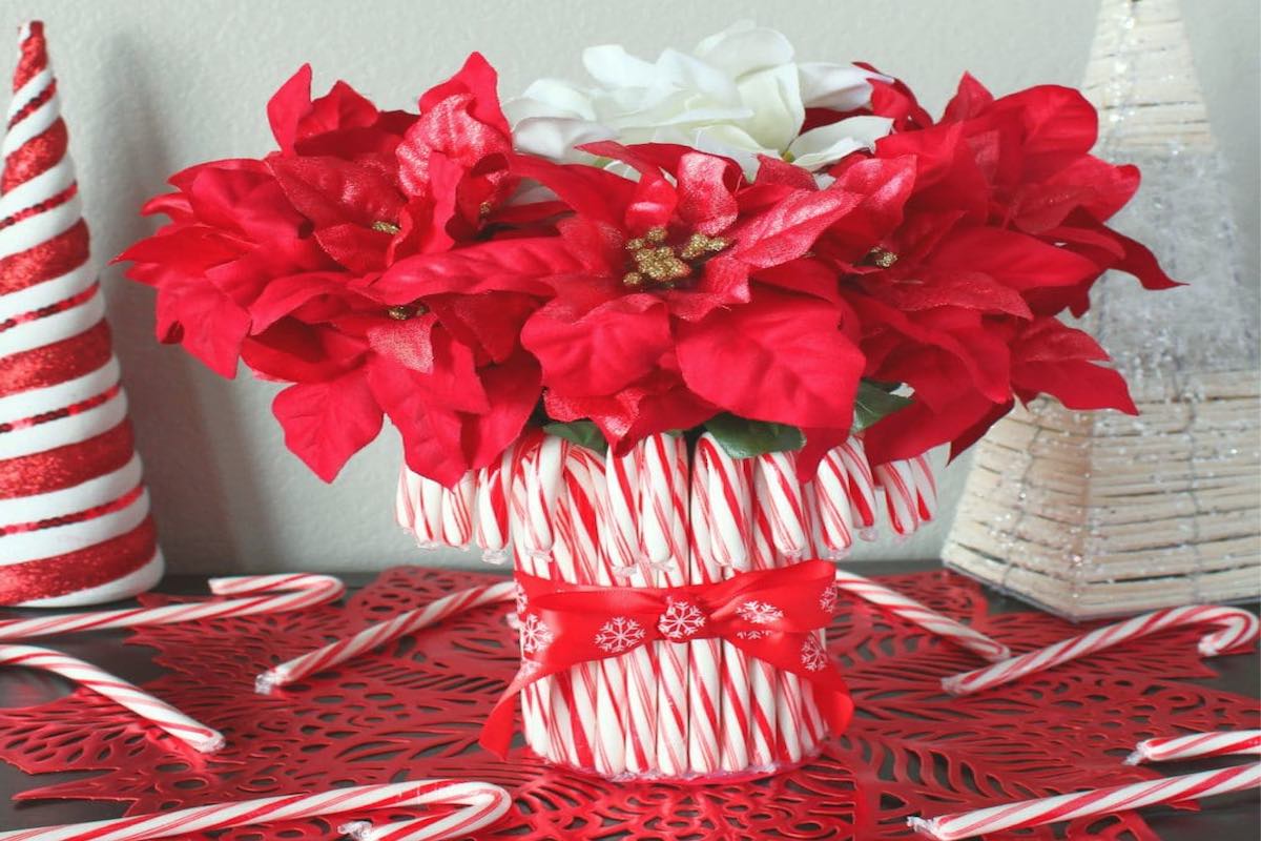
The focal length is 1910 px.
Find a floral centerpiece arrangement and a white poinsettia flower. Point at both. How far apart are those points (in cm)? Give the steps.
Floral centerpiece arrangement: at (660, 345), depth ≈ 69.6 cm
White poinsettia flower: at (701, 102), depth ≈ 78.0 cm
Gap across the image ≈ 10.4 cm
Depth gap = 78.0 - 69.6 = 8.4 cm
Straight-line distance = √(gap across the image² + depth gap²) = √(10.4² + 8.4²) = 13.4 cm
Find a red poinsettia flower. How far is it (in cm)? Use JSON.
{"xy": [676, 294], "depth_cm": 70.9}
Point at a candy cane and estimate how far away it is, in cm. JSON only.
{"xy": [667, 574], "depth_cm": 81.0}
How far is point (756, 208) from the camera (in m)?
0.727
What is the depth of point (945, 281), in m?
0.735
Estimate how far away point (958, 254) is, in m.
0.748
